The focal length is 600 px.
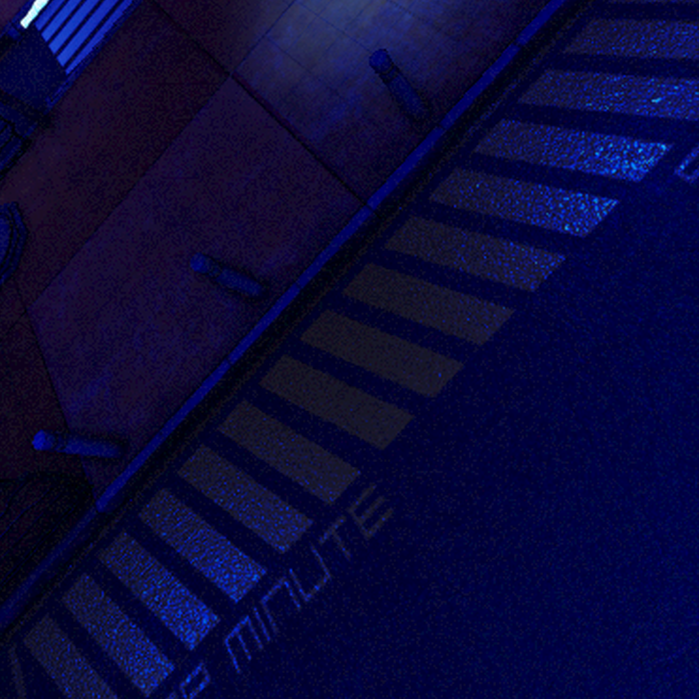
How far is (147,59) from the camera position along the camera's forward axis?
10.4 metres

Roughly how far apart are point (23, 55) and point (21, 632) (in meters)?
11.9

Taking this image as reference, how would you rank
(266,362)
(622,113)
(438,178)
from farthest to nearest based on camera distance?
(266,362) > (438,178) > (622,113)

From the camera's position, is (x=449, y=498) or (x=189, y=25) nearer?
(x=449, y=498)

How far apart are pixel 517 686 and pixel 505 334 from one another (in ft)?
9.65

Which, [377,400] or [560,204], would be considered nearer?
[560,204]

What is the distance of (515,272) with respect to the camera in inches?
234

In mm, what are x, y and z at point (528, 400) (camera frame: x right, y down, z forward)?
(1678, 446, 5566)

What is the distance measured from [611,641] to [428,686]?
1.62 m

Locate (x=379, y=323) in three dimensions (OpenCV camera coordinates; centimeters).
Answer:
(36, -32, 666)

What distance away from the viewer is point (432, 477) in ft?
19.4

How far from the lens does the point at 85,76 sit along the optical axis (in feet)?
37.4

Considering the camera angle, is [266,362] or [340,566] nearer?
[340,566]

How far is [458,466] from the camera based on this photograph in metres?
5.79

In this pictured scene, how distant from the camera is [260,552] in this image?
266 inches

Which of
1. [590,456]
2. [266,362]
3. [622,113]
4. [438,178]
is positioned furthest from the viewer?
[266,362]

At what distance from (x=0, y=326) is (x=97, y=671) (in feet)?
18.6

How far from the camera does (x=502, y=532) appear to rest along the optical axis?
17.8ft

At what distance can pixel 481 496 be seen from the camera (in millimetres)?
5604

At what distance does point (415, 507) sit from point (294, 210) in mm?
3870

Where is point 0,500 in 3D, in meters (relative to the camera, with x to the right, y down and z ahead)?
(-4.77, 2.00, 9.07)

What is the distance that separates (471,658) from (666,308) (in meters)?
3.42

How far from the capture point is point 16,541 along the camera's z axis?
8065mm
